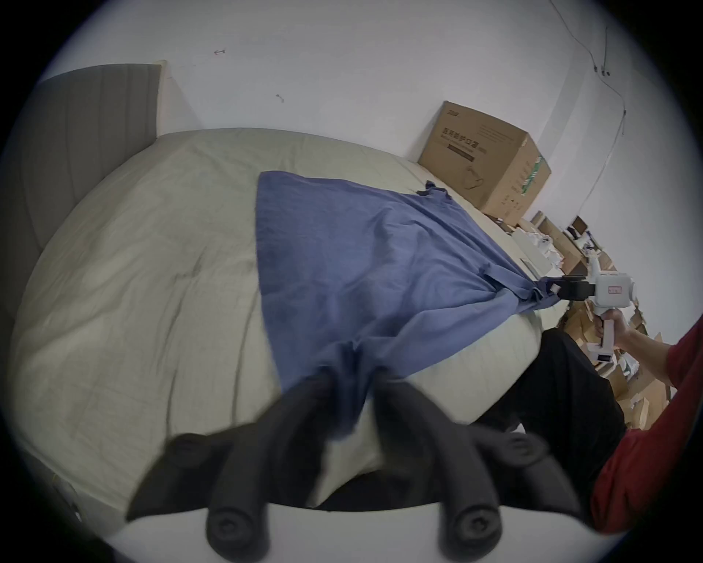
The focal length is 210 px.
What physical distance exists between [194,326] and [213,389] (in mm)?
59

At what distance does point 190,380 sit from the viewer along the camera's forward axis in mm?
117

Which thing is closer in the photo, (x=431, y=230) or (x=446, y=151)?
(x=431, y=230)

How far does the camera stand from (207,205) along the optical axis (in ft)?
0.86

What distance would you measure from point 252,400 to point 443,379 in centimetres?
18.1

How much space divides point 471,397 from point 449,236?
1.038ft

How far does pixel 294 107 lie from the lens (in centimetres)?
73.1

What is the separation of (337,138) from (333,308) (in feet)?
3.51

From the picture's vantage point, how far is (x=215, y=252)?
0.687ft

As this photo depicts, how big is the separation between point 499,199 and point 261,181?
1078mm

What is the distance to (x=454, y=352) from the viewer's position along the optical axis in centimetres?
22.1

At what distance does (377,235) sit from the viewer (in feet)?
1.04

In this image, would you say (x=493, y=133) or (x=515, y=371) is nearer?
(x=515, y=371)

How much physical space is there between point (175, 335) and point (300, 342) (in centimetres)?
11.4

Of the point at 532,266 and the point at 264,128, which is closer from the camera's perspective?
the point at 532,266

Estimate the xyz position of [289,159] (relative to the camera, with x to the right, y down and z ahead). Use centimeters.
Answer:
(-17.0, -33.7, 49.0)

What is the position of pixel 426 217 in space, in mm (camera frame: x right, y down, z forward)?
(165, -142, 427)

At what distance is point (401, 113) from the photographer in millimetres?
908

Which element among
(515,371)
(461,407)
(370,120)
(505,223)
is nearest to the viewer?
(461,407)

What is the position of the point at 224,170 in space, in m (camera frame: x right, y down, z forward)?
(-0.278, -0.245, 0.357)

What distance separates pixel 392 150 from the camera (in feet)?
3.57

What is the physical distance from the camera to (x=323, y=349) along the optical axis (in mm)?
172

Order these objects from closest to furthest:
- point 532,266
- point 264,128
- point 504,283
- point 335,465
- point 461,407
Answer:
1. point 335,465
2. point 461,407
3. point 504,283
4. point 532,266
5. point 264,128
